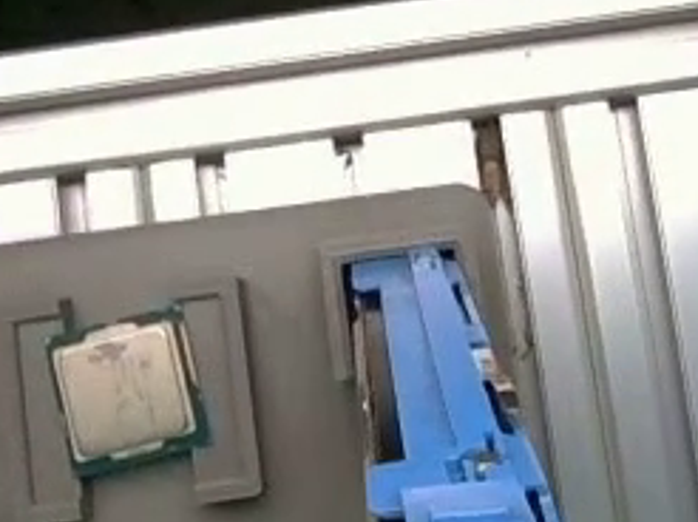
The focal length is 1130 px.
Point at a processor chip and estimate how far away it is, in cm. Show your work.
Pixel: (131, 404)
Endpoints: (113, 325), (143, 461)
Size in pixels = √((143 - 113)² + (461 - 325)²) = 139 px
True size ≈ 3.6 cm
Distance from the camera = focal length · true size / size in pixels = 1130 · 3.6 / 139 = 29.3 cm
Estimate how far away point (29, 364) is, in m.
0.30
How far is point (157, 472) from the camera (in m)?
0.30
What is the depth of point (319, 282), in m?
0.31
